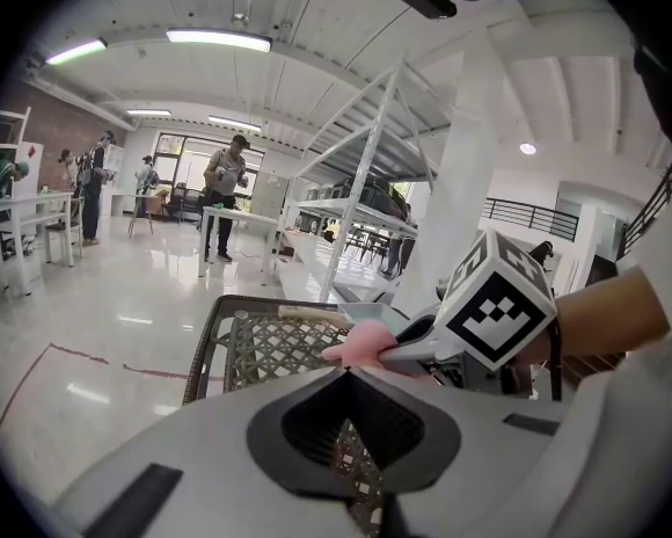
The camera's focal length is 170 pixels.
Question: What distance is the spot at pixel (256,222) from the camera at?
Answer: ~73.2 inches

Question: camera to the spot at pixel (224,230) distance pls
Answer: ~90.8 inches

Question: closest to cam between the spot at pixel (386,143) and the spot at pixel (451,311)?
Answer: the spot at pixel (451,311)

